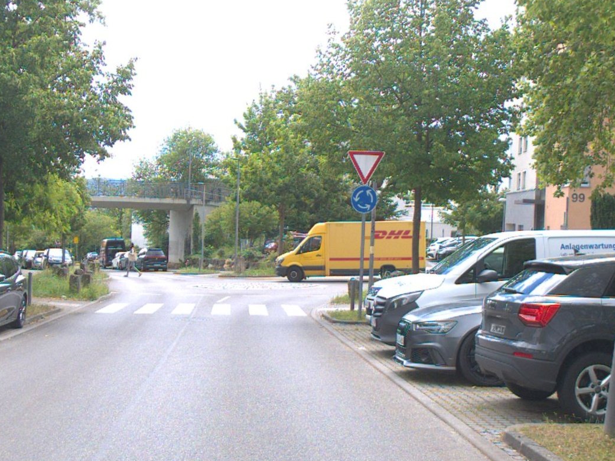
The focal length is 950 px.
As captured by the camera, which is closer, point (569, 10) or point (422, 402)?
point (569, 10)

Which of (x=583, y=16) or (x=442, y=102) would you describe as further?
(x=442, y=102)

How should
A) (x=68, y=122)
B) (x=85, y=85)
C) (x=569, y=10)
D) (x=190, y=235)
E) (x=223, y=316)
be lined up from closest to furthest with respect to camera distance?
(x=569, y=10) → (x=68, y=122) → (x=85, y=85) → (x=223, y=316) → (x=190, y=235)

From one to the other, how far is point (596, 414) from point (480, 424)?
1.04m

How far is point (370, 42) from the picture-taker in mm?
21818

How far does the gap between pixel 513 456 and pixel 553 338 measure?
1674 millimetres

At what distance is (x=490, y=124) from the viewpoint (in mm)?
21851

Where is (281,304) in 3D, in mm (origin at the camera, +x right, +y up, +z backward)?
(-770, -2087, -28323)

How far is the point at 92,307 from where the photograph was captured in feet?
84.8

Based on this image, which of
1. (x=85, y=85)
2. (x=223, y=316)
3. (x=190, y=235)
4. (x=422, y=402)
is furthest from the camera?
(x=190, y=235)

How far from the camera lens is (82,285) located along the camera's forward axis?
2898 cm

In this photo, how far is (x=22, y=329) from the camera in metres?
18.5

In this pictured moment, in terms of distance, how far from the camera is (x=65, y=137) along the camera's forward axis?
20851mm

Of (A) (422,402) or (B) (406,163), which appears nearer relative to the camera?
(A) (422,402)

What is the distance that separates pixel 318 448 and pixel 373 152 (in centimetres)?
1447

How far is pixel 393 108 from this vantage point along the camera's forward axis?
2447cm

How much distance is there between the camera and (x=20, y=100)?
1945cm

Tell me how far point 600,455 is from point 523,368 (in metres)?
1.87

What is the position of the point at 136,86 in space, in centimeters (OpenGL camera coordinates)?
(-409, 329, -2278)

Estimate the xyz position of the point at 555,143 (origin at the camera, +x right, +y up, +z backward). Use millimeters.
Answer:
(7196, 2400, -28362)

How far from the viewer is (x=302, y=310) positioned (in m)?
25.9

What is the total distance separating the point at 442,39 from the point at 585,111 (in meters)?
6.75

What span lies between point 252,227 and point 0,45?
47801 millimetres
